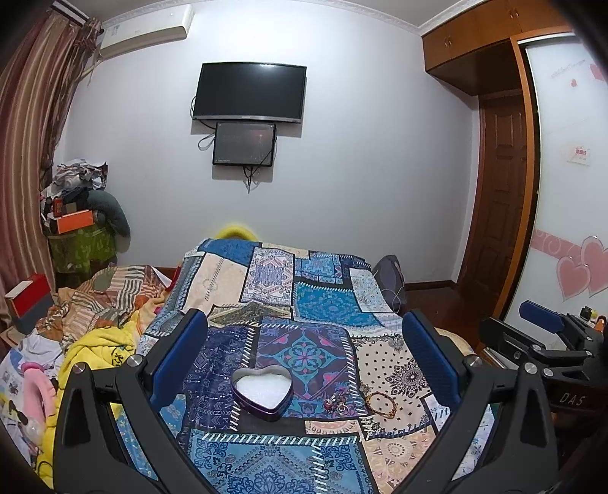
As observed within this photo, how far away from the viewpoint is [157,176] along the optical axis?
1348mm

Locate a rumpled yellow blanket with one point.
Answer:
[99,350]

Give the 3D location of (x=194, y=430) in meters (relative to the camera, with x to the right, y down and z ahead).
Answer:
(-0.163, 0.273, 0.232)

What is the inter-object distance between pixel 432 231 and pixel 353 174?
3.010 ft

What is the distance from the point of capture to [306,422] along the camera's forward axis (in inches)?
10.72

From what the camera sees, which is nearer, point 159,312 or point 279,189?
point 159,312

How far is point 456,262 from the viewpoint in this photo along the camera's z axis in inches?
79.19

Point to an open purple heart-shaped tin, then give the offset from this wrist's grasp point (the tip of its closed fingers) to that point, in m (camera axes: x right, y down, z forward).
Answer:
[262,391], offset (-0.064, 0.190, 0.172)

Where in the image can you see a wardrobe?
[570,190]

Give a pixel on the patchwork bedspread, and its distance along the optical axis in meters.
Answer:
(304, 296), 0.772 meters

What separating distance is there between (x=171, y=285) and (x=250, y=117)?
1118mm

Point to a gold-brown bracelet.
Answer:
[381, 405]

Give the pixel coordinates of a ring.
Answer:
(336, 404)

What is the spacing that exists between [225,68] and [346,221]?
4.627 ft

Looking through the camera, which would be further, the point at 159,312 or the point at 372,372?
the point at 159,312

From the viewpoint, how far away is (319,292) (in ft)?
2.655

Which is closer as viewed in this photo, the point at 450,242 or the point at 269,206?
the point at 269,206

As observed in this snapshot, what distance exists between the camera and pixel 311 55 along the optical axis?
50.33 inches

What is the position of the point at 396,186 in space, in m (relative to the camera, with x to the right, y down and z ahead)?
(0.714, -0.455, 1.678)

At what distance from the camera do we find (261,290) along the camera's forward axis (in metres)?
0.756

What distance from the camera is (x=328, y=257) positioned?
3.245 feet

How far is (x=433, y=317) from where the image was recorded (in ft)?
5.278

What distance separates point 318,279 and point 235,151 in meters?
0.994
